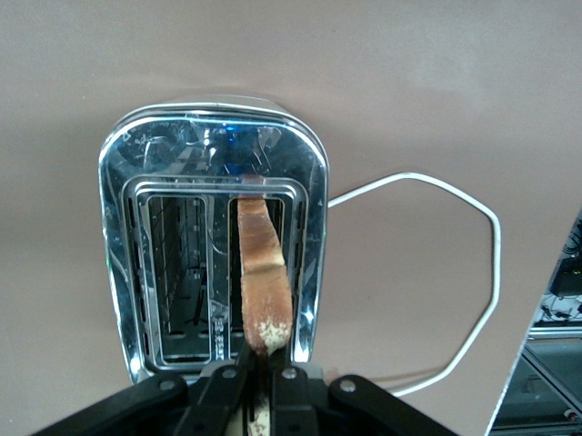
- sensor-to-bread distance: 14.3 cm
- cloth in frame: NO
- distance the spot at (x=276, y=202) to the spot at (x=145, y=280): 10.8 cm
